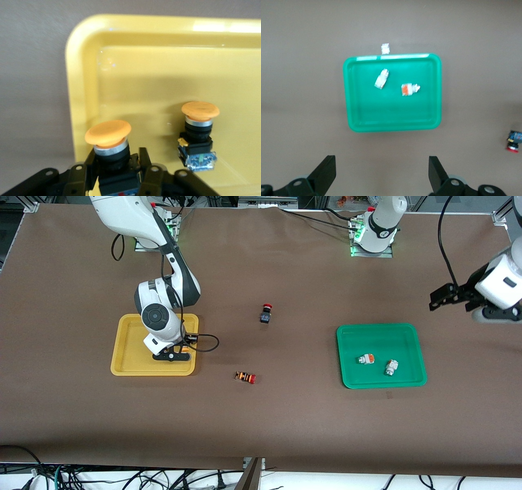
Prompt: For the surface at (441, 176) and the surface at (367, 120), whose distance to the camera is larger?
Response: The surface at (367, 120).

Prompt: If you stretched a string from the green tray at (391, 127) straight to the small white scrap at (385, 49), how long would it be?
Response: About 10.8 in.

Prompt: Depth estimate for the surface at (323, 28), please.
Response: About 20.8 in.

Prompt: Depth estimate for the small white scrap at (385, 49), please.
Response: About 21.2 in.

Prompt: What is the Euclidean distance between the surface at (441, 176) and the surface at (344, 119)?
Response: About 20.6 in.

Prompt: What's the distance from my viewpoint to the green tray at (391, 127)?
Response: About 22.5 in.

